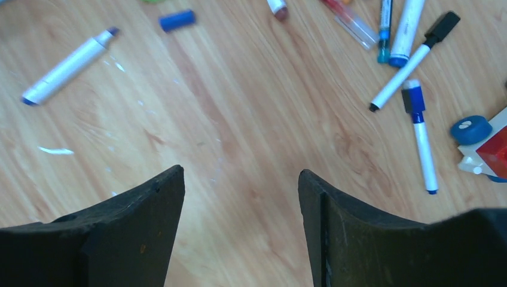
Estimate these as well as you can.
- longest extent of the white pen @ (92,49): 112 millimetres
